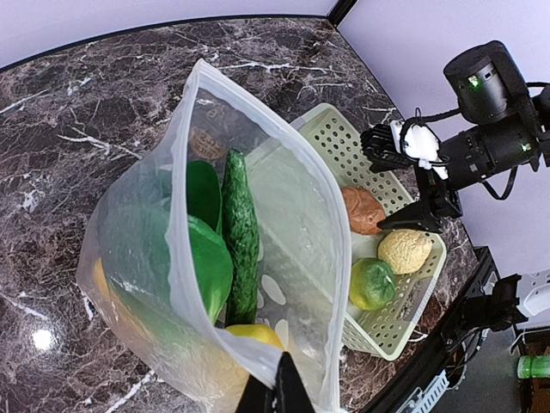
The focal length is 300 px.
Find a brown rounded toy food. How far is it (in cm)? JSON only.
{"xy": [365, 211], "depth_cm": 39.3}
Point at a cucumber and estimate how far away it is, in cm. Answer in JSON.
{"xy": [239, 223], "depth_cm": 18.6}
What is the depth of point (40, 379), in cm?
21.9
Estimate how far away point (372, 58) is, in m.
0.671
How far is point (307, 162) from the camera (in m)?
0.167
